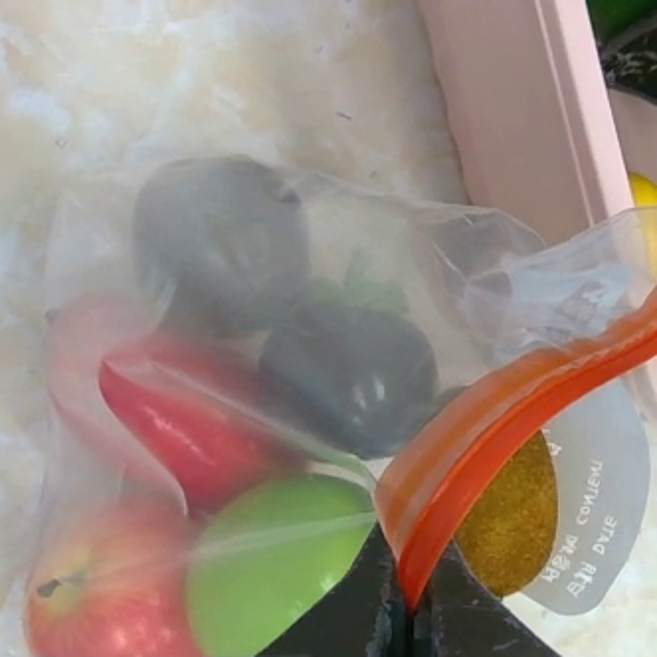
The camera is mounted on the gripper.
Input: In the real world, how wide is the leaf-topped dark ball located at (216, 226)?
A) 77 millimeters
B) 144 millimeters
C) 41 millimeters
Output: A
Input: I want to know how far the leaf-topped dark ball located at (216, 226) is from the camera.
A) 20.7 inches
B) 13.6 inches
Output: B
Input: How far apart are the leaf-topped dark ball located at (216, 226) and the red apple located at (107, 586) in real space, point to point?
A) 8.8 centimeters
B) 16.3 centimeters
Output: B
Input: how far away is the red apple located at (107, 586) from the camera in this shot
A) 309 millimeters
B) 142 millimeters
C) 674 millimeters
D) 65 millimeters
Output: A
